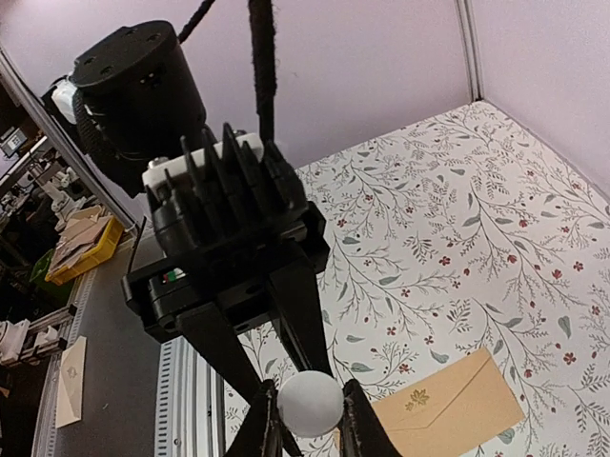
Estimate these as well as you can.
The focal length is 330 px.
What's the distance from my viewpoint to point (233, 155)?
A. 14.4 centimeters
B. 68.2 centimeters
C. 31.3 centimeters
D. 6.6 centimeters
D. 6.6 centimeters

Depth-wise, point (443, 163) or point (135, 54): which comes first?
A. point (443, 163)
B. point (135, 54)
B. point (135, 54)

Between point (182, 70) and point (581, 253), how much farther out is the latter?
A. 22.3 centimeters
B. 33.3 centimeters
A. 22.3 centimeters

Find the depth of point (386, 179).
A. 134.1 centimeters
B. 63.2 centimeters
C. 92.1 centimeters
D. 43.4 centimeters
B. 63.2 centimeters

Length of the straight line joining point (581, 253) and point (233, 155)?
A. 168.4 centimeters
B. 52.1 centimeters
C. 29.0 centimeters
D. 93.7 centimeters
B. 52.1 centimeters

